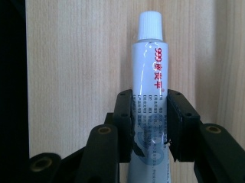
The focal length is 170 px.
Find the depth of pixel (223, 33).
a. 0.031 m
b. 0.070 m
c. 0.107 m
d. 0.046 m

c. 0.107 m

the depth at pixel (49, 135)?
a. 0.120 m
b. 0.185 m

a. 0.120 m

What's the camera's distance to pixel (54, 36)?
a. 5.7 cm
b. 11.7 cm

b. 11.7 cm

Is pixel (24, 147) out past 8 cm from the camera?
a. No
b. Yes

b. Yes

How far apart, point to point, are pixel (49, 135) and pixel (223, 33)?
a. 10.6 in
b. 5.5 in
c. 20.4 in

b. 5.5 in

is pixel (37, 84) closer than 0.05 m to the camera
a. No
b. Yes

a. No

